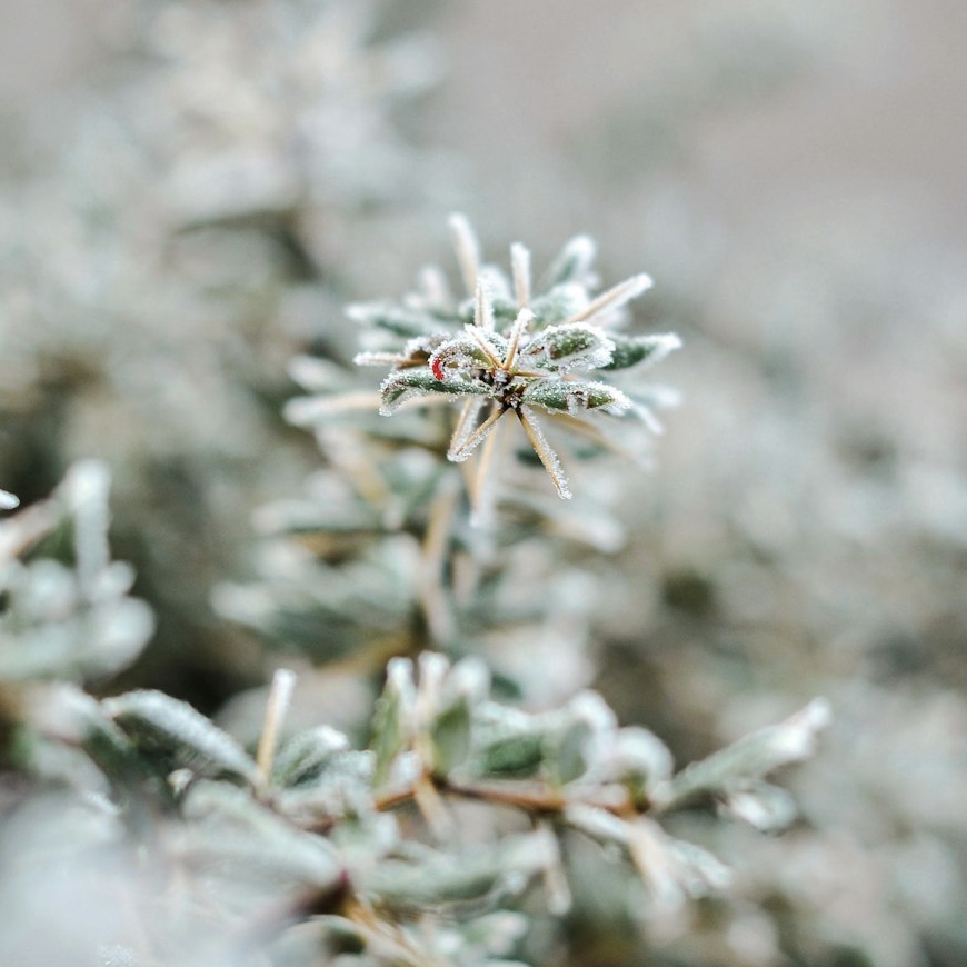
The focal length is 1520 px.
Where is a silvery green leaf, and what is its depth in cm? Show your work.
Pixel: (750, 758)
Edges: (665, 801), (830, 715)
Apparent size = √((830 - 665)² + (801 - 715)²) = 186 px
Physical size ≈ 1.6 cm
Distance from the camera = focal length × physical size / apparent size = 1520 × 1.6 / 186 = 13.1 cm
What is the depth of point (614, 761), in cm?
13.5
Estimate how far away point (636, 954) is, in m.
0.187
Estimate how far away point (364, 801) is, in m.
0.125
